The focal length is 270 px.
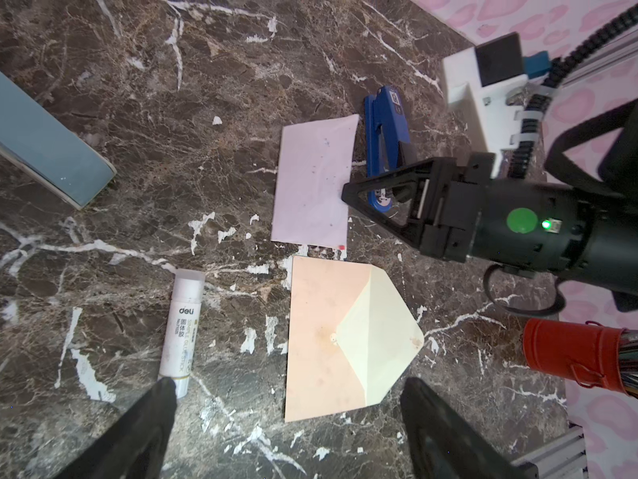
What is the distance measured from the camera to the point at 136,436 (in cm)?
6.6

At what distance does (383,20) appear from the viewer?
0.43 m

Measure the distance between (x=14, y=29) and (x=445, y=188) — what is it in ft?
1.13

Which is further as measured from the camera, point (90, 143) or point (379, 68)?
point (379, 68)

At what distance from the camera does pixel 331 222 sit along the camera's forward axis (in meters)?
0.25

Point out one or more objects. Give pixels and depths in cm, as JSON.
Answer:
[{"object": "small blue stapler", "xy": [385, 141], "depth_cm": 35.6}]

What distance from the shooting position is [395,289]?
37.9 cm

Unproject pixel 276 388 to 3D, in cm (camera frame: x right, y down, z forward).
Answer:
(-4.5, 14.5, 27.4)

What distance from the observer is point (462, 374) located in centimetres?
43.9

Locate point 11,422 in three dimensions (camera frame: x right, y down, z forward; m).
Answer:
(-0.217, 0.121, 0.164)

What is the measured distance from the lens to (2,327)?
0.17 meters

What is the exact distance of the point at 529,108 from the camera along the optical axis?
0.674 ft

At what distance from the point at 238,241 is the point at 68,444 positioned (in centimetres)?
19.6

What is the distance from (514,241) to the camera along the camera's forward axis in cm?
18.9

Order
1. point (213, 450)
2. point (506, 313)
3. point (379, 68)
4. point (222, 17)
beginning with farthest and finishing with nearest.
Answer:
point (506, 313) > point (379, 68) > point (222, 17) > point (213, 450)

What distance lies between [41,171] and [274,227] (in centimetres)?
18.7

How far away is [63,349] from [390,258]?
0.35 metres
